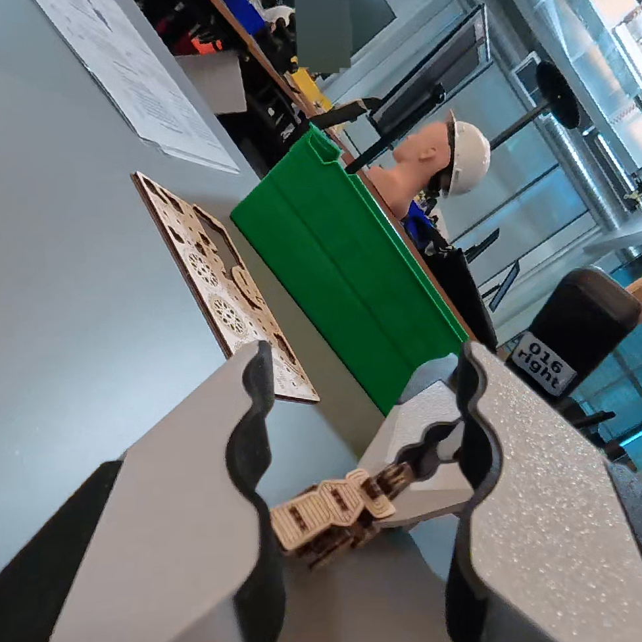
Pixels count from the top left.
Compute the depth of pixel (329,399) in camera coordinates. Give it in centimetres. -> about 40.3 cm
For the log: distance between pixel (329,399) and pixel (439,558) in centimetres? -> about 14.9 cm
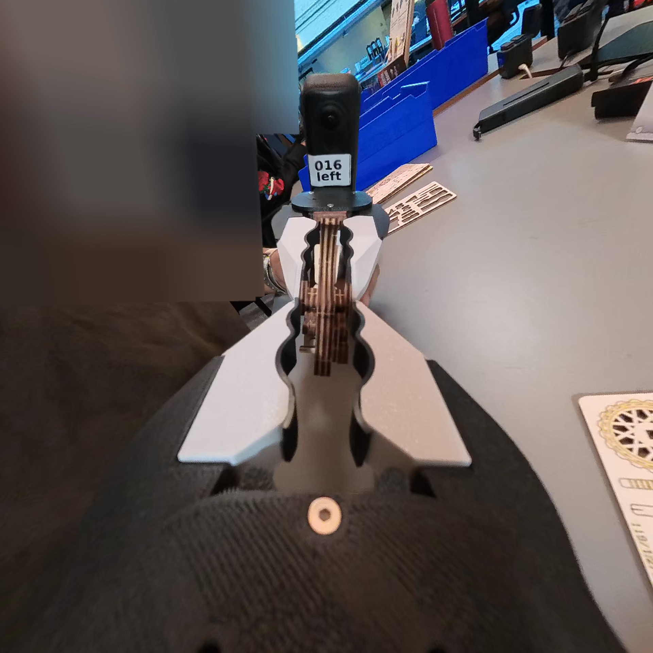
Compute the depth of pixel (330,292) in camera coordinates. Give it in centimetres. -> about 14.8 cm
For the log: distance between pixel (330,292) and pixel (399,179) in centimetres? -> about 45.5 cm
